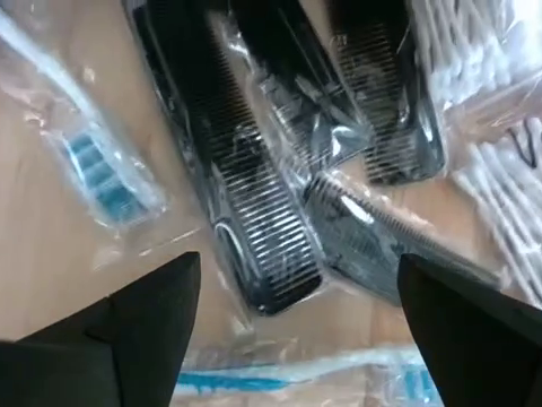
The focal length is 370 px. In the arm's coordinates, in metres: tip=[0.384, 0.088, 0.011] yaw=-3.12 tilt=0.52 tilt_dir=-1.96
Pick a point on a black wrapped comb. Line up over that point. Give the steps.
Black wrapped comb: at (244, 192)
Going straight down, the gripper lands at: (282, 264)
Error right in the image ≈ -0.014 m
Error up in the image ≈ 0.025 m
Image right, in the arm's axes = (cos(yaw), sin(yaw)) = (cos(-3.12), sin(-3.12)) = (-1.000, -0.022)
Image up, in the arm's axes = (-sin(yaw), cos(yaw)) = (0.022, -1.000)
Move = error right × image right + error up × image up = -0.014 × (-1.000, -0.022) + 0.025 × (0.022, -1.000) = (0.015, -0.025) m
Goal = tip + move = (0.384, 0.088) + (0.015, -0.025) = (0.399, 0.063) m
Distance to move = √(0.015² + (-0.025)²) = 0.029 m
Lined up before the move (within 0.02 m)? 0.029 ≥ 0.02, so no
